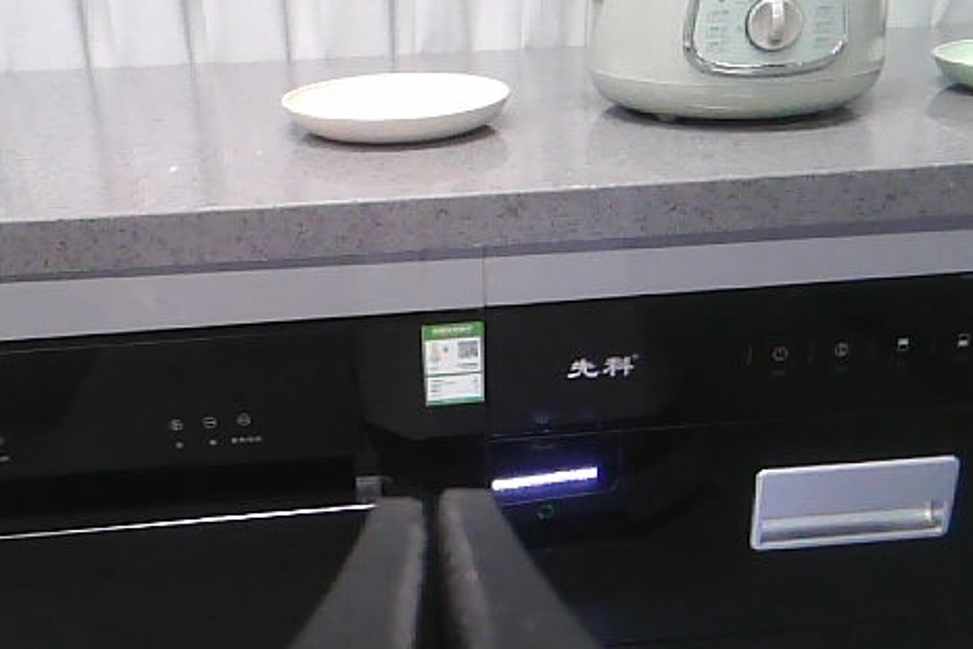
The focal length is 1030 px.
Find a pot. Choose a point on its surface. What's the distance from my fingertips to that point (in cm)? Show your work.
Where the fingertips would meet: at (429, 564), depth ≈ 12.0 cm
Pot: at (754, 34), depth ≈ 77.3 cm
Forward = object depth - fingertip depth = 77.3 - 12.0 = 65.3 cm
Right of the fingertips ≈ 24.3 cm
Down from the fingertips ≈ -23.3 cm
Straight-line distance = sqrt(forward^2 + right^2 + down^2) = sqrt(65.3^2 + 24.3^2 + (-23.3)^2) = 73.5 cm
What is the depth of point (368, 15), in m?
1.260
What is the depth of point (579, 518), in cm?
81.3
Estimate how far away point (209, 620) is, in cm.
80.9
